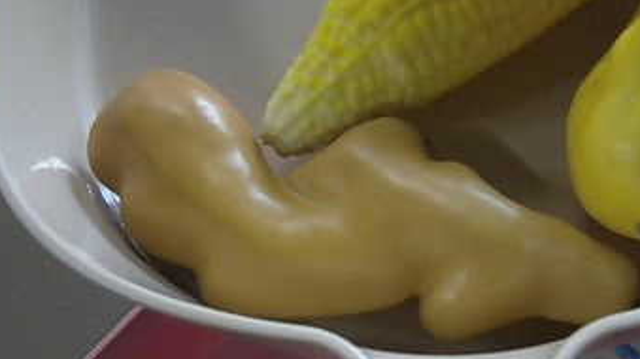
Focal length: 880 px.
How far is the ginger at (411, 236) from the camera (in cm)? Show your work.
Real size ≈ 11.9 cm
Edges: (92, 166), (634, 285)
Apparent size = √((634 - 92)² + (285 - 166)²) = 555 px
Depth = focal length · real size / apparent size = 880 · 11.9 / 555 = 18.9 cm
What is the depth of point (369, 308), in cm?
18.0
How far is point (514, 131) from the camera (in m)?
0.217
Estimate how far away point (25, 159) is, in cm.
18.7
